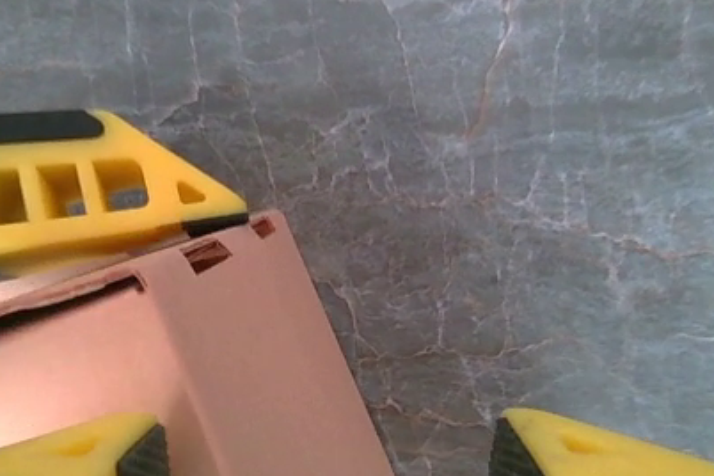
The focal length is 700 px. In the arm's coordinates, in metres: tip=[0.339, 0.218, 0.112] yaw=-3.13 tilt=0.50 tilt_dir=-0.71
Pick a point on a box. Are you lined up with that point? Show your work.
Box: at (205, 334)
Going straight down, the gripper lands at: (462, 273)
Offset right in the image: about -0.028 m
Offset up in the image: about 0.006 m, after correcting for the viewing angle (in raw pixels, the point is below the landing spot)
Image right, in the arm's axes = (cos(yaw), sin(yaw)) = (cos(-3.13), sin(-3.13)) = (-1.000, -0.012)
Image up, in the arm's axes = (-sin(yaw), cos(yaw)) = (0.012, -1.000)
Move = offset right * image right + offset up * image up = -0.028 * (-1.000, -0.012) + 0.006 * (0.012, -1.000) = (0.028, -0.006) m
New position = tip + move = (0.339, 0.218) + (0.028, -0.006) = (0.367, 0.212) m
Distance to move = sqrt(0.028^2 + (-0.006)^2) = 0.029 m
Lined up (within 0.02 m)? 0.029 >= 0.02, so no
